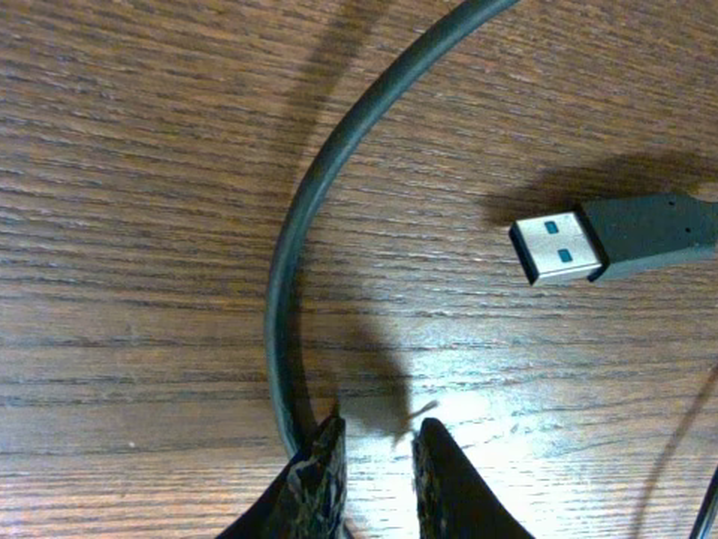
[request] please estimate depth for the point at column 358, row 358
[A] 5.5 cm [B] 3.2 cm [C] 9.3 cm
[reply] [C] 9.3 cm
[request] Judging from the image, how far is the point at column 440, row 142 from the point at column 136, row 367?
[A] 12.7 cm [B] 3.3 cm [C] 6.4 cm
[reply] [C] 6.4 cm
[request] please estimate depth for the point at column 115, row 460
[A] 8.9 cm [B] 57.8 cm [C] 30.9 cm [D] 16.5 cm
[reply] [A] 8.9 cm
